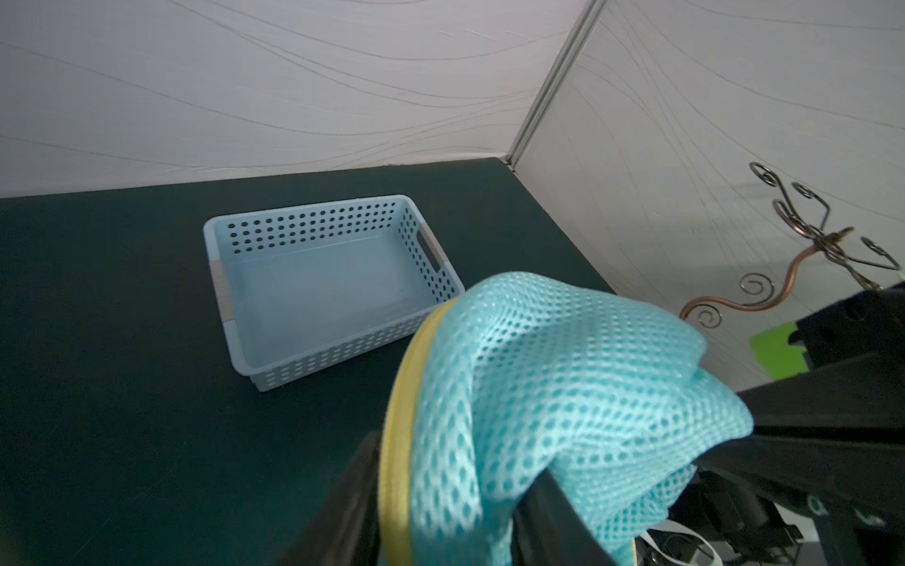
the pale blue perforated basket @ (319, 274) from gripper fingertips ... 433 mm
